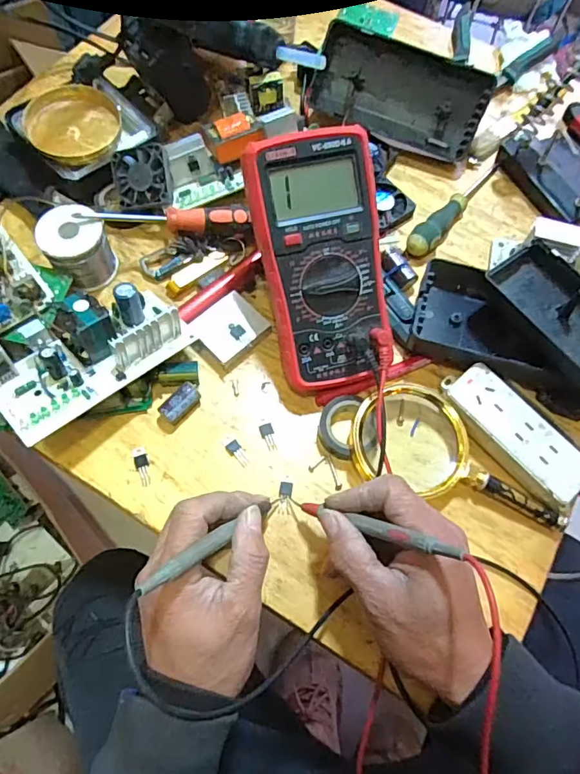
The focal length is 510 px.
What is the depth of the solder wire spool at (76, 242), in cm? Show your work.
Opposite edges: (47, 211), (112, 280)
Actual size across the view ~ 8.1 cm
Apparent size = sqrt((112 - 47)**2 + (280 - 211)**2) = 95 px
Depth = focal length * actual size / apparent size = 510 * 8.1 / 95 = 43.5 cm
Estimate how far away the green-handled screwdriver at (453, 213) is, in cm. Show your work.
Opposite edges: (498, 165), (407, 256)
Actual size across the view ~ 12.5 cm
Apparent size = sqrt((498 - 407)**2 + (256 - 165)**2) = 129 px
Depth = focal length * actual size / apparent size = 510 * 12.5 / 129 = 49.4 cm
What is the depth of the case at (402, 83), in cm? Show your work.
Opposite edges: (321, 51), (486, 110)
Actual size across the view ~ 17.8 cm
Apparent size = sqrt((486 - 321)**2 + (110 - 51)**2) = 175 px
Depth = focal length * actual size / apparent size = 510 * 17.8 / 175 = 51.9 cm
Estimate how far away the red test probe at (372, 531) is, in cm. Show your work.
Opposite edges: (301, 505), (463, 556)
Actual size across the view ~ 10.9 cm
Apparent size = sqrt((463 - 301)**2 + (556 - 505)**2) = 170 px
Depth = focal length * actual size / apparent size = 510 * 10.9 / 170 = 32.7 cm
